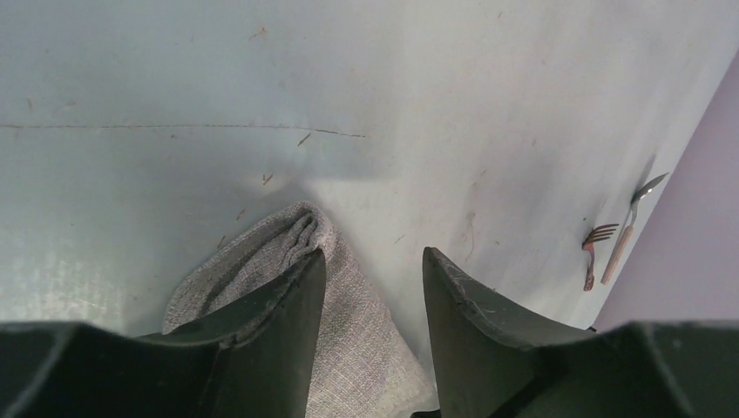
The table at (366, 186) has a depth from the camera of 166 millimetres.
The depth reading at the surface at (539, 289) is 401 millimetres.
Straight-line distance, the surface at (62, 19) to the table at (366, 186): 111 millimetres.
